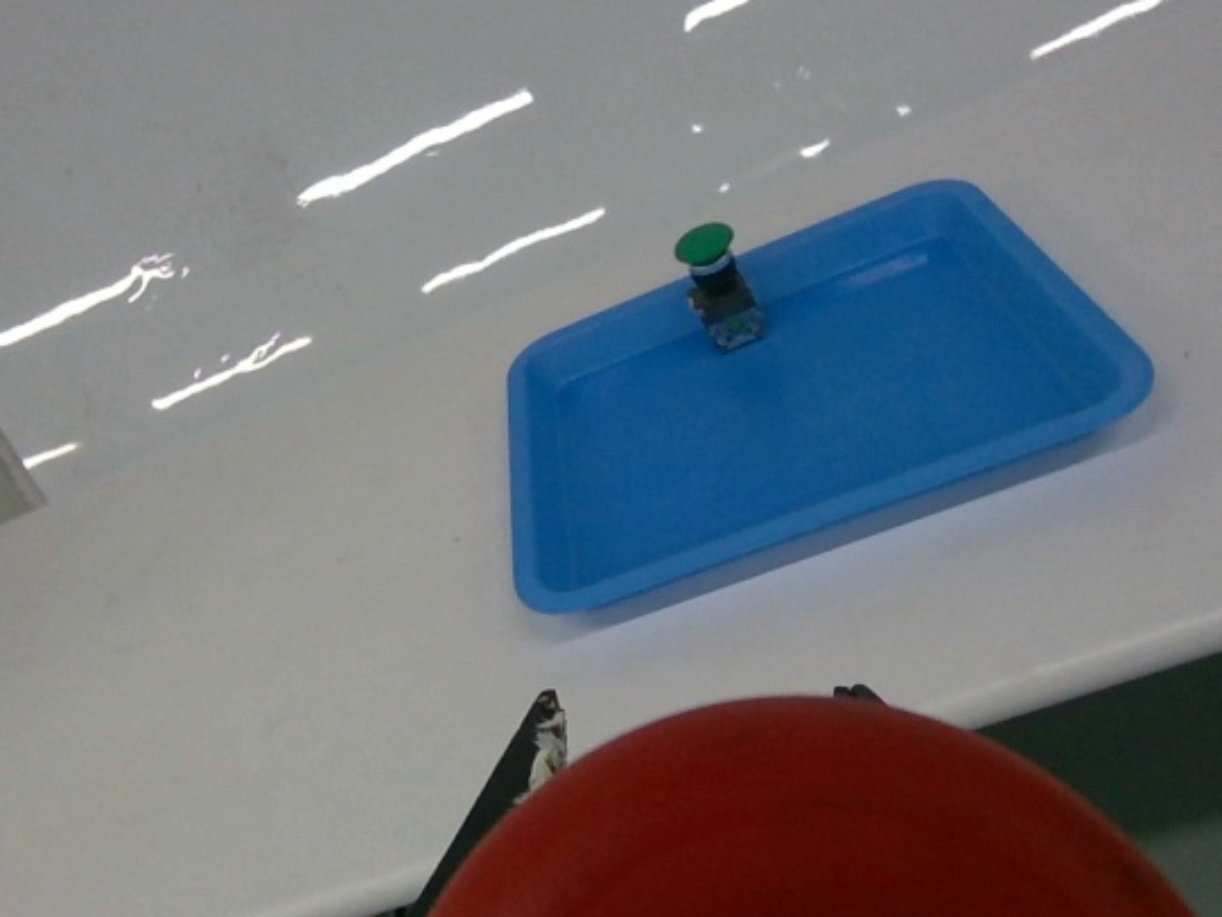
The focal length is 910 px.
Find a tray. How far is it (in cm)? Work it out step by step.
Location: (929, 353)
Opposite edges: (512, 492), (1073, 284)
Apparent size = √((1073 − 512)² + (492 − 284)²) = 598 px
True size ≈ 32.3 cm
Distance from the camera = focal length × true size / apparent size = 910 × 32.3 / 598 = 49.2 cm
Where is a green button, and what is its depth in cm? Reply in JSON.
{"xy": [703, 245], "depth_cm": 55.0}
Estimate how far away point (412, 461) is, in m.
0.656
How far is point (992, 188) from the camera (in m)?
0.610
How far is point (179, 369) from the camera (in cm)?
81.0
